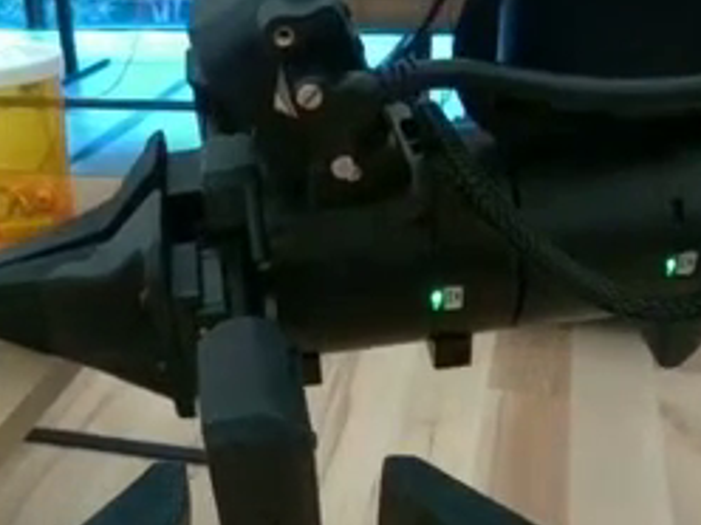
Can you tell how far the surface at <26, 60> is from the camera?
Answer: That's 30.8 centimetres.
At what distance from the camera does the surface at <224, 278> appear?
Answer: That's 22.5 centimetres.
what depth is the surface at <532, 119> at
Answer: That's 23.9 centimetres.
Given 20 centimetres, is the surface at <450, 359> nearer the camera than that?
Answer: No.
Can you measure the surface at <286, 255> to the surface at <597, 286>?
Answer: It comes to 7.7 centimetres.
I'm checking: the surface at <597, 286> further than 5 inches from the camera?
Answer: Yes.
